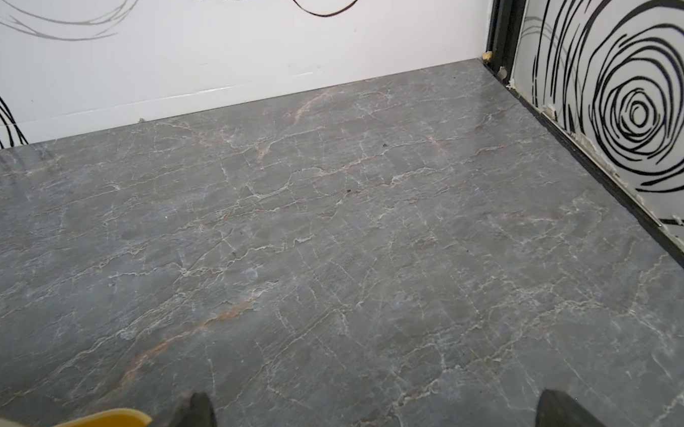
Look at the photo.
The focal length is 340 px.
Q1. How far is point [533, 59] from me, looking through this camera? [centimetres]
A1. approximately 40.2cm

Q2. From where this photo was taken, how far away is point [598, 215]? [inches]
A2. approximately 8.9in

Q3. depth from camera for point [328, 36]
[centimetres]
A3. approximately 42.2cm

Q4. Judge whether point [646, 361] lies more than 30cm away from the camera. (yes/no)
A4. no

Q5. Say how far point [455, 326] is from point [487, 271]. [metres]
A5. approximately 0.044m

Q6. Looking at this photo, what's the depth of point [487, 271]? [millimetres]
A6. approximately 214mm

